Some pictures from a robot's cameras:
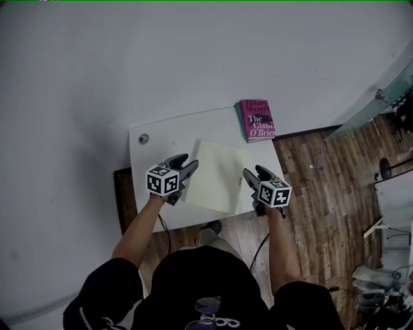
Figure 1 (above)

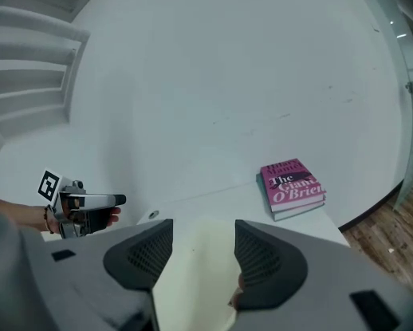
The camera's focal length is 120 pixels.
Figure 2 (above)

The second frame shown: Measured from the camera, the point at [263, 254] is 6.9 cm away.
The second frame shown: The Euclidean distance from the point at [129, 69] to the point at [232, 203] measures 76.7 cm.
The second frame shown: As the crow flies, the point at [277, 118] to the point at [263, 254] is 49.4 cm.
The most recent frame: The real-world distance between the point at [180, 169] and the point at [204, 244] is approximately 34.5 cm.
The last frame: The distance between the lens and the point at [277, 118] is 42.2 cm.
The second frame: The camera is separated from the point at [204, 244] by 34.2 cm.
